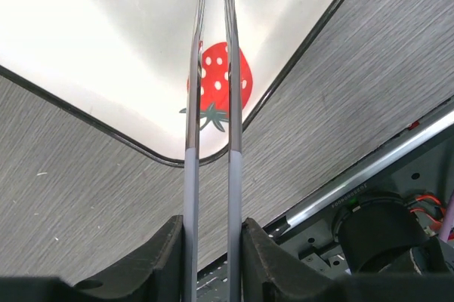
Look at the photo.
How far should the hand move laterally to line up with the strawberry tray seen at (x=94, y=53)?
A) left by 8 cm B) right by 8 cm
A)
What's the depth of the strawberry tray in this frame?
A) 22 cm B) 87 cm C) 44 cm
A)
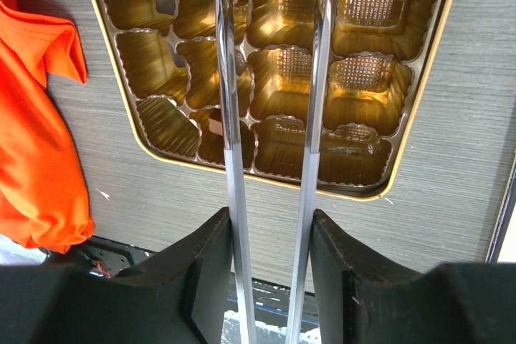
How far should the hand move laterally to line up with the orange cloth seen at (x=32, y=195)?
A) left by 26 cm B) right by 26 cm
A)
What's the depth of the orange cloth in this frame?
A) 17 cm B) 33 cm
B)
